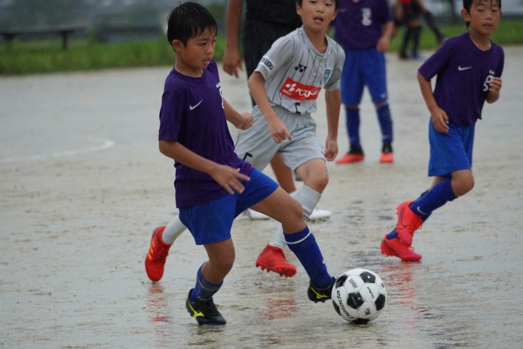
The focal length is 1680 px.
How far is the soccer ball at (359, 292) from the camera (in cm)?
831.2
